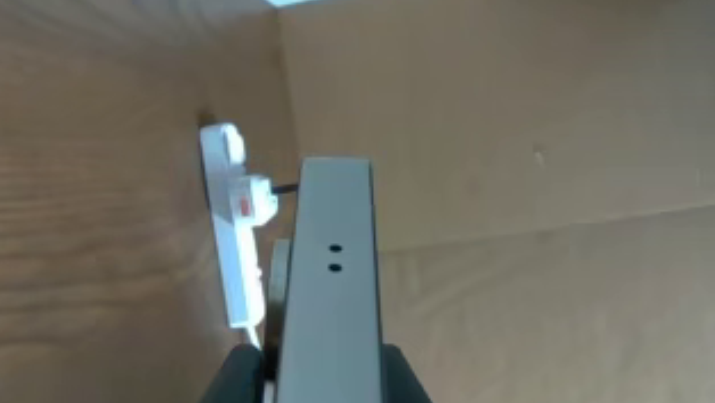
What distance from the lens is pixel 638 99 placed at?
106.8cm

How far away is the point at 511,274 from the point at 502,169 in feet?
0.508

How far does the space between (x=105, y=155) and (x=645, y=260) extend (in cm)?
81.4

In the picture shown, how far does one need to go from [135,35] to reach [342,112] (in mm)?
555

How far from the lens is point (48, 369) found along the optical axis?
44.1 cm

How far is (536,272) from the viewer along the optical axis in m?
1.116

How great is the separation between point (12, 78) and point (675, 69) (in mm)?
912

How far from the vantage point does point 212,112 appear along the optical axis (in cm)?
80.4

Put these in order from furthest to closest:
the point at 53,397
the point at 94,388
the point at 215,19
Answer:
the point at 215,19 → the point at 94,388 → the point at 53,397

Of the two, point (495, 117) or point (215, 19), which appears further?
point (495, 117)

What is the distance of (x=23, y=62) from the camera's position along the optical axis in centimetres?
45.0

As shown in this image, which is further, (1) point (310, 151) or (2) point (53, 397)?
(1) point (310, 151)

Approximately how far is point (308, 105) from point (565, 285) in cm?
47.0

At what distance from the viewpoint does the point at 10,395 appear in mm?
402

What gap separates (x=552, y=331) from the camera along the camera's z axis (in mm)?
1118

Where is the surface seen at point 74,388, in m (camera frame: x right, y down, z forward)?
(-0.178, 0.116, 0.467)

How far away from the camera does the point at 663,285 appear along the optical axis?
1.083 metres

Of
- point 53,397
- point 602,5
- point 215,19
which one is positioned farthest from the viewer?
point 602,5

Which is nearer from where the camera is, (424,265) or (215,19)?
(215,19)

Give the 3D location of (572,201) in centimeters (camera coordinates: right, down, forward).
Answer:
(31.1, -0.2, 109.8)

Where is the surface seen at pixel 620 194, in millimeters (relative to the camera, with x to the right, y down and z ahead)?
(375, -12, 1084)

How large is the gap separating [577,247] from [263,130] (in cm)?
48.5

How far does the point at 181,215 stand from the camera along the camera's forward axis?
26.65 inches
